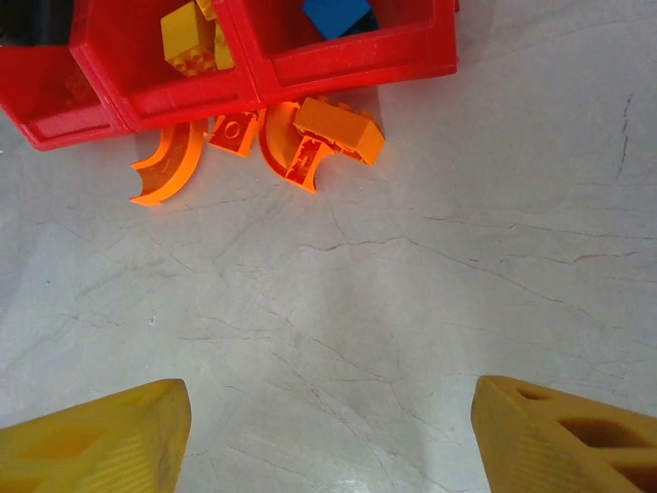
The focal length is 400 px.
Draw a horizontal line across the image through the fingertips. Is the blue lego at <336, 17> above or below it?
The blue lego at <336, 17> appears above the fingertips in the image.
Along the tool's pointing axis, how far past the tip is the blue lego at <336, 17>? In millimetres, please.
Still 212 millimetres.
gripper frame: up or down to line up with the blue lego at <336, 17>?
It's up in the gripper's frame.
